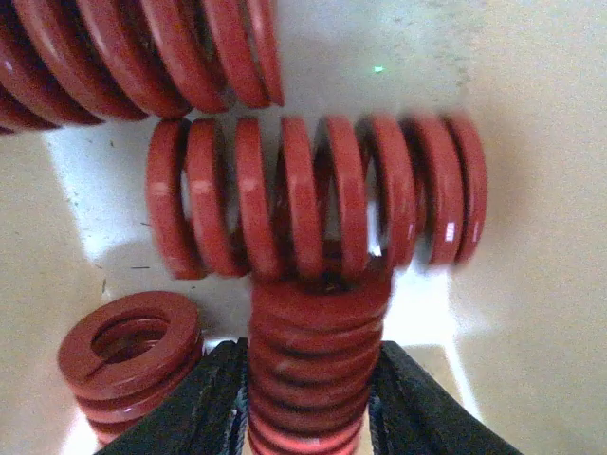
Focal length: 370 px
Prompt: What's the depth to the spot at pixel (360, 382) (centimetres)? Roughly is fine.
Response: About 8 cm

Prompt: Checking: how far is the spot at pixel (343, 172) from my camera right now (centimetres)? Roughly is fine.
Response: About 7 cm

Prompt: The spot at pixel (200, 392) — depth (centimetres)? Roughly is fine.
Response: About 6 cm

Prompt: What's the depth to the spot at pixel (476, 200) (centimetres)? Roughly is fine.
Response: About 8 cm

Prompt: Along the viewing direction, how far away is the spot at pixel (451, 243) (centimetres)? Roughly is fine.
Response: About 8 cm

